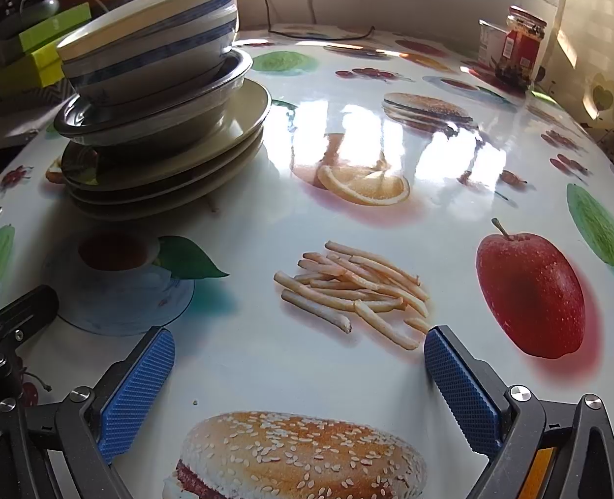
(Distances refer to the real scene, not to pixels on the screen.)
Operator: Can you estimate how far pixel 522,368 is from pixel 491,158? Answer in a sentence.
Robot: The segment joining pixel 491,158 and pixel 522,368 has a length of 17 cm.
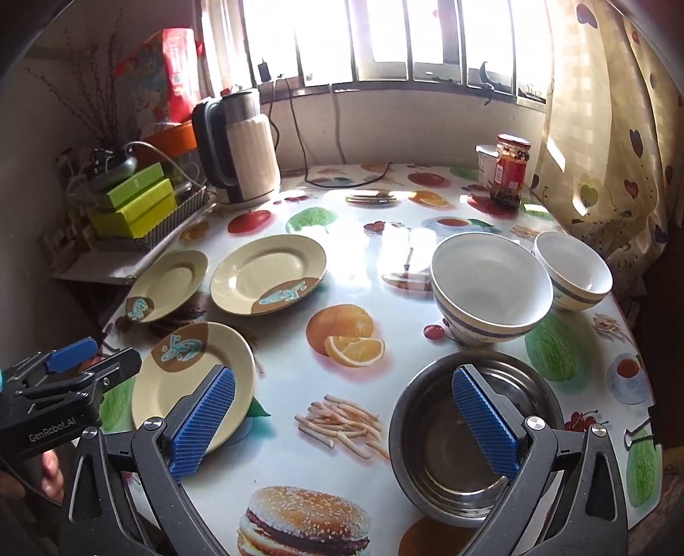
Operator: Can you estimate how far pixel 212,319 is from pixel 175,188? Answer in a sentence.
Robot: The segment joining pixel 175,188 and pixel 212,319 has a length of 45 cm.
